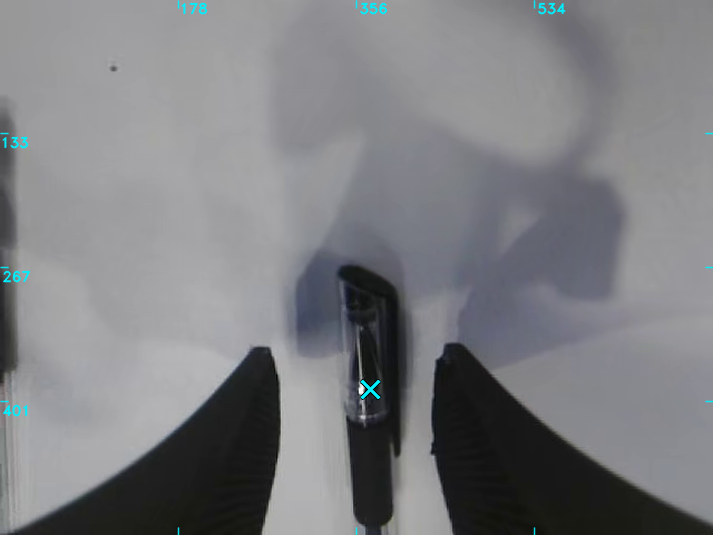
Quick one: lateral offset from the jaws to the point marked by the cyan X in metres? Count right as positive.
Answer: 0.004
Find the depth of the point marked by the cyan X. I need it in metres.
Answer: 0.125
